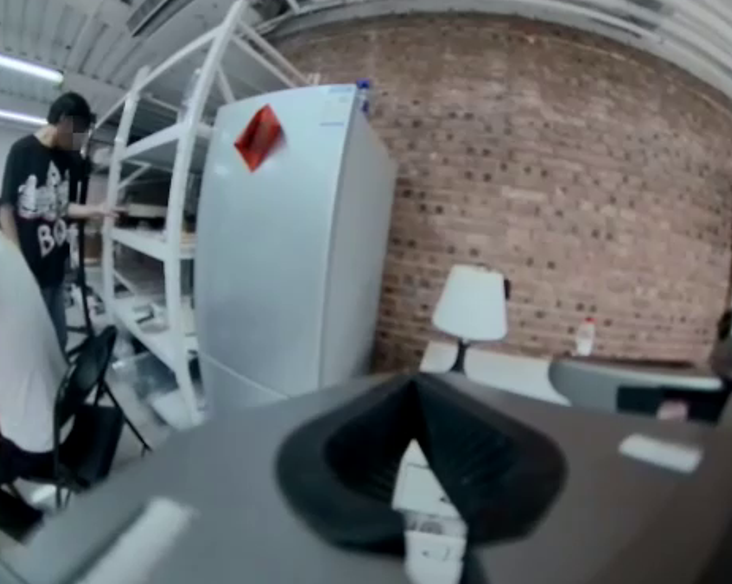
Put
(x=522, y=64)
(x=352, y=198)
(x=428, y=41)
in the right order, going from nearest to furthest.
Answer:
(x=352, y=198) → (x=522, y=64) → (x=428, y=41)

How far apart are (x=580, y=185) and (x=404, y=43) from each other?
118.0cm

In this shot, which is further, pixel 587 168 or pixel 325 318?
pixel 587 168

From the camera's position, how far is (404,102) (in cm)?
93.0

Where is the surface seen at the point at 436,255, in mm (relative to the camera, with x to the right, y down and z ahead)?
(313, -160, 1023)

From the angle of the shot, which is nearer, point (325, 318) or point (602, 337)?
point (325, 318)

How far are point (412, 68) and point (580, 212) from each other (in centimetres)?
109.4

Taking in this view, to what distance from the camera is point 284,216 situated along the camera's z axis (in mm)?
563

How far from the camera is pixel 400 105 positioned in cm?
94.2

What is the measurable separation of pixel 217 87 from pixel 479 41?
1250mm

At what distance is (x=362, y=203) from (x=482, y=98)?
834mm

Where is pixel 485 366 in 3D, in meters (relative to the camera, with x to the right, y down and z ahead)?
(0.417, 0.280, 0.786)

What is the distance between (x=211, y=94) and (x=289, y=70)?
1.225 ft

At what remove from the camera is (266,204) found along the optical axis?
57.6 cm

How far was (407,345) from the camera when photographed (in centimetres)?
115.4

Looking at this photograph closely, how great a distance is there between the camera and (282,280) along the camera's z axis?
1.960ft

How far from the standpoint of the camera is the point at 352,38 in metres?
0.948

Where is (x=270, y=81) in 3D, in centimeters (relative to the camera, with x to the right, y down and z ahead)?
(-51.3, -98.6, 87.6)

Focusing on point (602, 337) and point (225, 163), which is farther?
point (602, 337)

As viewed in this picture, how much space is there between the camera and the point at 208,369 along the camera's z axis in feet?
2.624

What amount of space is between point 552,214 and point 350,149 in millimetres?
889

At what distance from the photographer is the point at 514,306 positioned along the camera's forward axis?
93.9 cm

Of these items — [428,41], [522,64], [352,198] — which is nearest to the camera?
[352,198]
